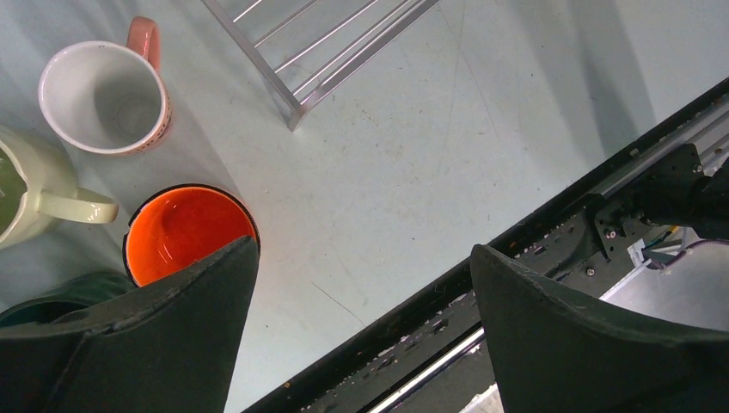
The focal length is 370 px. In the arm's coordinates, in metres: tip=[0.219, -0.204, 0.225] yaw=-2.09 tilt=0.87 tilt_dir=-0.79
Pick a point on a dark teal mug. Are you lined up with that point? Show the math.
Dark teal mug: pixel (92, 288)
Going straight down, the gripper lands at: (296, 215)
Error right in the picture ≈ -0.153 m
Error up in the picture ≈ -0.044 m
Picture right, in the arm's axes = (cos(yaw), sin(yaw)) = (cos(-2.09), sin(-2.09)) = (-0.496, -0.868)
Picture up, in the arm's axes = (-sin(yaw), cos(yaw)) = (0.868, -0.496)
Move = error right * picture right + error up * picture up = -0.153 * (-0.496, -0.868) + (-0.044) * (0.868, -0.496) = (0.038, 0.155) m
Target = tip + move = (0.219, -0.204) + (0.038, 0.155) = (0.257, -0.049) m
Length of the move = sqrt(0.038^2 + 0.155^2) = 0.160 m
Lined up (within 0.02 m)? 0.160 >= 0.02, so no
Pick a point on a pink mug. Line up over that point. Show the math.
Pink mug: pixel (102, 90)
Going straight down, the gripper lands at: (296, 215)
Error right in the picture ≈ -0.146 m
Error up in the picture ≈ 0.101 m
Picture right, in the arm's axes = (cos(yaw), sin(yaw)) = (cos(-2.09), sin(-2.09)) = (-0.496, -0.868)
Picture up, in the arm's axes = (-sin(yaw), cos(yaw)) = (0.868, -0.496)
Move = error right * picture right + error up * picture up = -0.146 * (-0.496, -0.868) + 0.101 * (0.868, -0.496) = (0.160, 0.077) m
Target = tip + move = (0.219, -0.204) + (0.160, 0.077) = (0.379, -0.127) m
Length of the move = sqrt(0.160^2 + 0.077^2) = 0.178 m
Already lined up (within 0.02 m)? 0.178 >= 0.02, so no
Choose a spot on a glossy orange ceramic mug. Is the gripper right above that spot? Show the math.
Glossy orange ceramic mug: pixel (193, 218)
Going straight down, the gripper lands at: (296, 215)
Error right in the picture ≈ -0.091 m
Error up in the picture ≈ 0.001 m
Picture right, in the arm's axes = (cos(yaw), sin(yaw)) = (cos(-2.09), sin(-2.09)) = (-0.496, -0.868)
Picture up, in the arm's axes = (-sin(yaw), cos(yaw)) = (0.868, -0.496)
Move = error right * picture right + error up * picture up = -0.091 * (-0.496, -0.868) + 0.001 * (0.868, -0.496) = (0.046, 0.078) m
Target = tip + move = (0.219, -0.204) + (0.046, 0.078) = (0.265, -0.126) m
Length of the move = sqrt(0.046^2 + 0.078^2) = 0.091 m
Lined up (within 0.02 m)? 0.091 >= 0.02, so no
